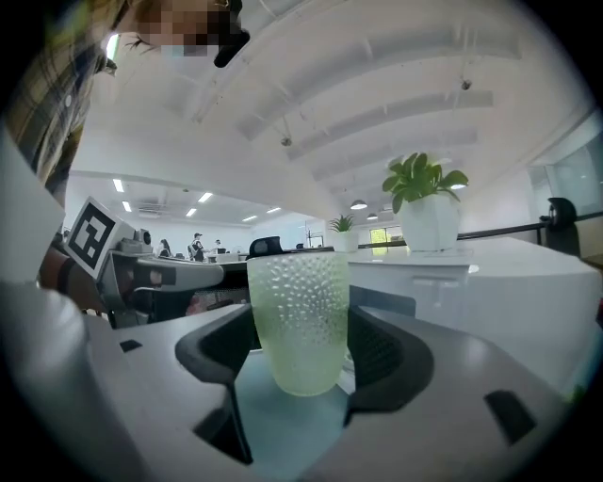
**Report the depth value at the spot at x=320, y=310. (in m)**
approx. 0.080 m

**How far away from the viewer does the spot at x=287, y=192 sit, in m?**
approx. 4.150 m

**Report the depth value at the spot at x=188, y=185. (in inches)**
approx. 82.5 in

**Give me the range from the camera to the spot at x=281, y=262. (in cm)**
approx. 8.2 cm

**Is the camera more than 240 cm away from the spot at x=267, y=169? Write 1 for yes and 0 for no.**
1

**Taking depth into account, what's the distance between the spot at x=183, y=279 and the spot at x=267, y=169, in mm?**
approx. 3849 mm

